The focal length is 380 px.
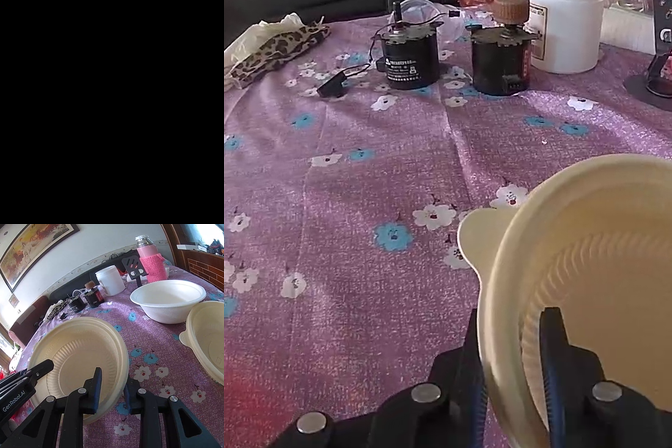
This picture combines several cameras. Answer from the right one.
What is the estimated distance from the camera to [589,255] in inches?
5.59

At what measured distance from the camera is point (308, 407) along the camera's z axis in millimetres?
160

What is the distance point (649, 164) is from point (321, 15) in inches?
56.73

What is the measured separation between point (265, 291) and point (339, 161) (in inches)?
4.75

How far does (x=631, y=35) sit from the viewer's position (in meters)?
0.411

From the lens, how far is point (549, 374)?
0.272 ft

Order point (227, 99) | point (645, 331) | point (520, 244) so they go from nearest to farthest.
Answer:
point (520, 244), point (645, 331), point (227, 99)

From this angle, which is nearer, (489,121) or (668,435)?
(668,435)

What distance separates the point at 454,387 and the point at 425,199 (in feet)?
0.580

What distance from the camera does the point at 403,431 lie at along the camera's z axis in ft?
0.217

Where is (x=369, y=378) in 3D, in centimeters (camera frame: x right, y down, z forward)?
(-4.0, 7.4, 16.9)

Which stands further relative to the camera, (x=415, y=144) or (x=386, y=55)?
(x=386, y=55)

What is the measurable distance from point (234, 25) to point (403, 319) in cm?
157.7

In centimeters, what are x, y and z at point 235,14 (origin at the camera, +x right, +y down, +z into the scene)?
(-90.9, -82.5, 117.7)

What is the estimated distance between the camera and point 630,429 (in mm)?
59

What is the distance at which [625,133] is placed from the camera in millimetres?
267

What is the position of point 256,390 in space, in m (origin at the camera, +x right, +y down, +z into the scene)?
(-0.106, 0.086, 0.167)

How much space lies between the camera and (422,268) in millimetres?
213

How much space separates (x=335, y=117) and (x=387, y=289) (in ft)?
0.675

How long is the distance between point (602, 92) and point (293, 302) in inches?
12.64

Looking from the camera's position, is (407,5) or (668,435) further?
(407,5)

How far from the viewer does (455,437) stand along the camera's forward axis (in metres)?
0.068

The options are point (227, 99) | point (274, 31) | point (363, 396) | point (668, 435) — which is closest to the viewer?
point (668, 435)
